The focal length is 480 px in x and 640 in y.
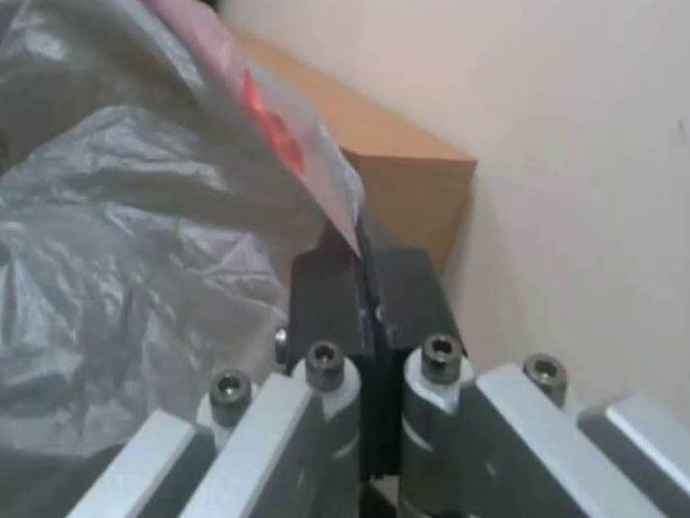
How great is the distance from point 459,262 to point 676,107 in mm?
253

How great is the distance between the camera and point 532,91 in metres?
0.547

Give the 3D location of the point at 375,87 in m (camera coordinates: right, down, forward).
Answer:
(0.041, -0.177, 0.647)

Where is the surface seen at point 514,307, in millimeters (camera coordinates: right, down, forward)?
(201, 43, 585)

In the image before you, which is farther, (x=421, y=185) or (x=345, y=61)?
(x=345, y=61)

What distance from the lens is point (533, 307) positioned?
575 millimetres

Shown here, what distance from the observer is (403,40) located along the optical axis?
62.0 centimetres

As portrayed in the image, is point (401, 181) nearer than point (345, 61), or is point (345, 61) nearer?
point (401, 181)

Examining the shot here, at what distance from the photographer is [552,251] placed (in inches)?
21.89

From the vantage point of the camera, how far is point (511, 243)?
578 mm

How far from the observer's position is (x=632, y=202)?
1.663 ft

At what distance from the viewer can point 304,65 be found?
67.9cm

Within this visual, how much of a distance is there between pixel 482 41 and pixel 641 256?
0.811 ft

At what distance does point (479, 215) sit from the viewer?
0.594m

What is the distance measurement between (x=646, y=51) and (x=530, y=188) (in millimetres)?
149

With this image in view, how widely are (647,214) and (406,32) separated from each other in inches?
12.49

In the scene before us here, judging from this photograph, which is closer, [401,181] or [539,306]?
[401,181]

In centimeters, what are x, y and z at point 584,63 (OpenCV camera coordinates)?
(25.5, -15.7, 51.6)

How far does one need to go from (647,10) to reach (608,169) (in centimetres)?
12.1

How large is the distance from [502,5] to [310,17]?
0.903 ft

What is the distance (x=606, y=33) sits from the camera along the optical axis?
0.502 meters
